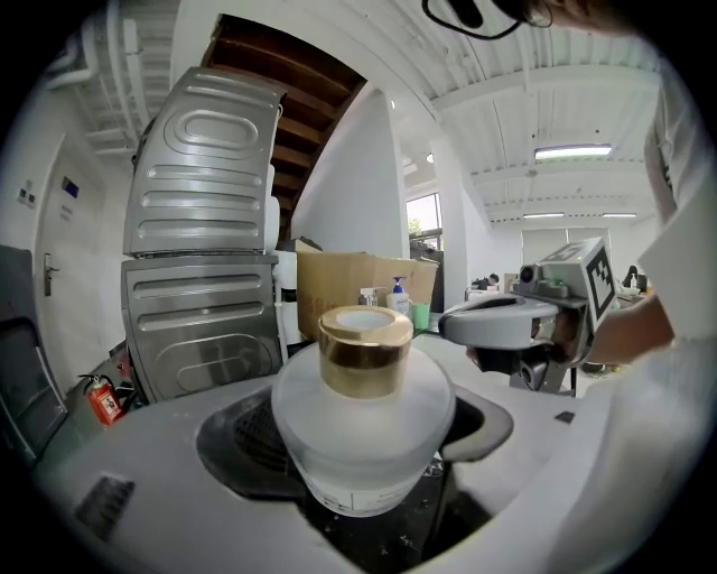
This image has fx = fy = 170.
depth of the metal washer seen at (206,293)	416 millimetres
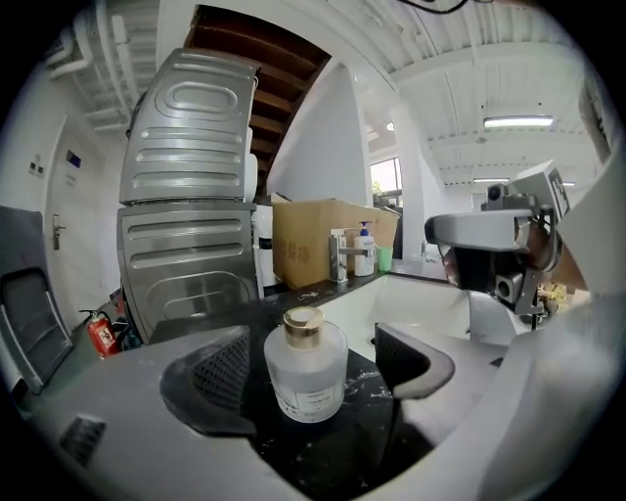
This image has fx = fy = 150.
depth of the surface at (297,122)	1497 millimetres
